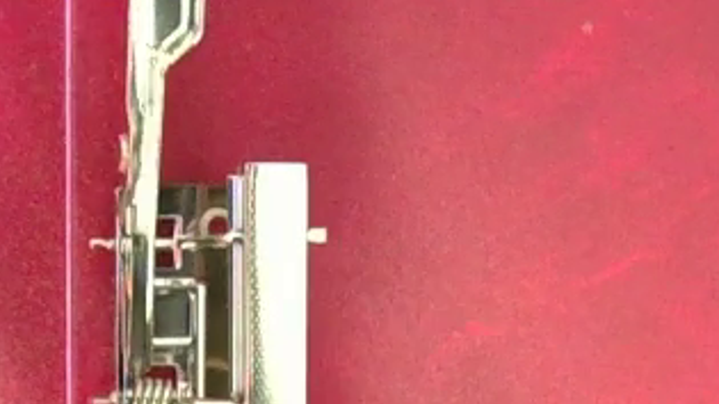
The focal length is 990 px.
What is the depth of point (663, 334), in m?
0.176
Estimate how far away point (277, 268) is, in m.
0.142
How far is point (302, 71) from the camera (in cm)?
15.5
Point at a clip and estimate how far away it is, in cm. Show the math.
Pixel: (272, 291)
Edges: (116, 346), (305, 356)
Apparent size = √((305 − 116)² + (356 − 346)²) = 189 px
True size ≈ 2.8 cm
Depth = focal length × true size / apparent size = 990 × 2.8 / 189 = 14.7 cm
